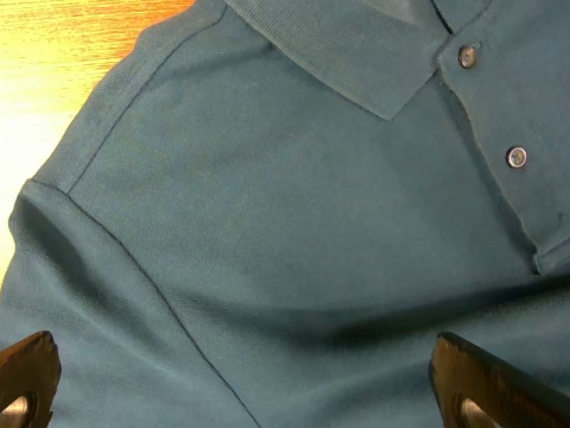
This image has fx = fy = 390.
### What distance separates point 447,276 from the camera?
It's 207 millimeters away.

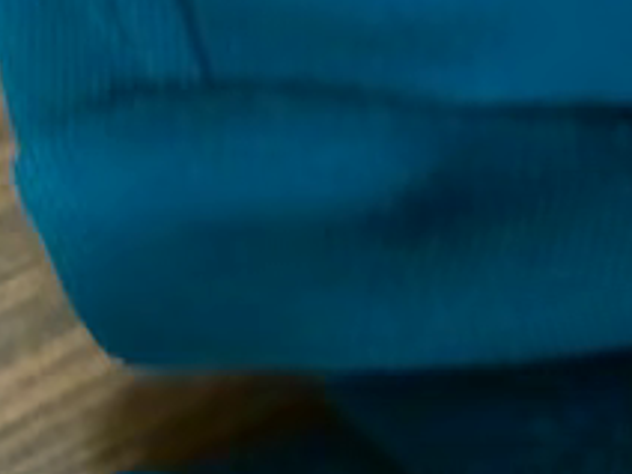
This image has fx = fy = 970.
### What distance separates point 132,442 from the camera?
It's 110 millimeters away.

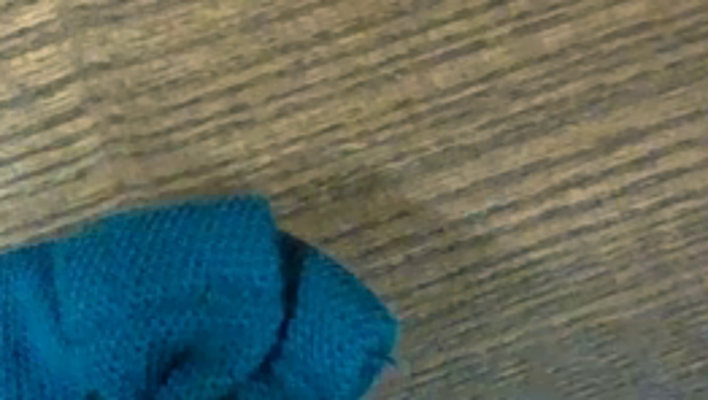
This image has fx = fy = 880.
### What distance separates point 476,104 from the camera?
It's 111 millimeters away.

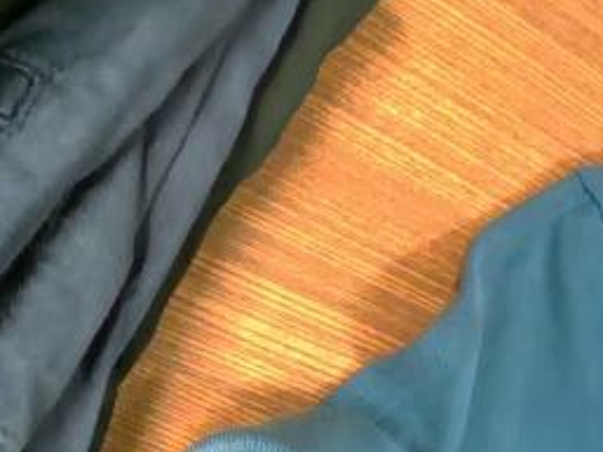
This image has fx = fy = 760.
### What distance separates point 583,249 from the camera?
It's 295 millimeters away.

